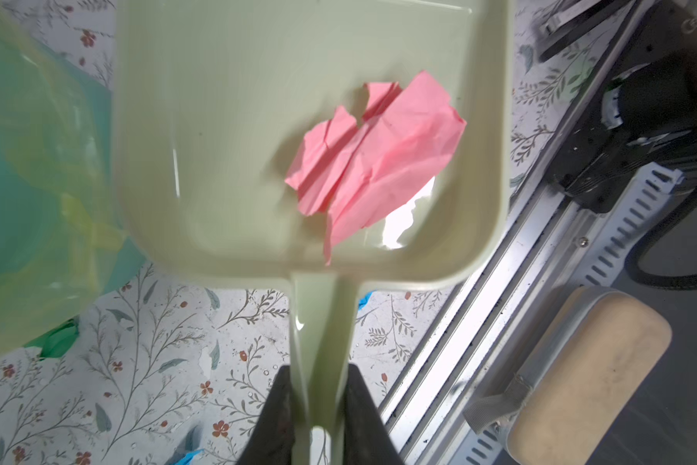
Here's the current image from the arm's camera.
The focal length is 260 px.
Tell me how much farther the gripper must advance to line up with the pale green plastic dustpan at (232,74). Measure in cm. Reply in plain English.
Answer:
Along the gripper's pointing direction, the pale green plastic dustpan at (232,74) lies ahead of the fingertips by 5.3 cm.
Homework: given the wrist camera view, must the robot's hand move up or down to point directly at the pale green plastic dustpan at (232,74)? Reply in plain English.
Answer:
To line up on the pale green plastic dustpan at (232,74), the camera view shows the gripper should go up.
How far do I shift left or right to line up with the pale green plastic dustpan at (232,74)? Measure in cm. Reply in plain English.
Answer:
To be in line with the pale green plastic dustpan at (232,74), the fingertips should slide 3.1 cm left.
